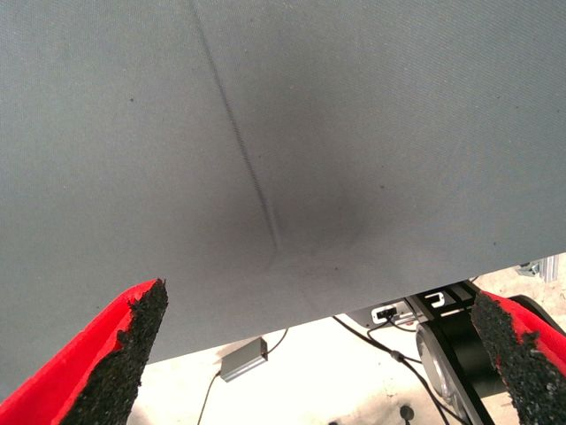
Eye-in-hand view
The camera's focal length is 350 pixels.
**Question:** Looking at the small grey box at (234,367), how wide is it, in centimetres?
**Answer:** The small grey box at (234,367): about 9.2 cm.

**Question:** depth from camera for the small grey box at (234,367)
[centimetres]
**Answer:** About 142.8 cm.

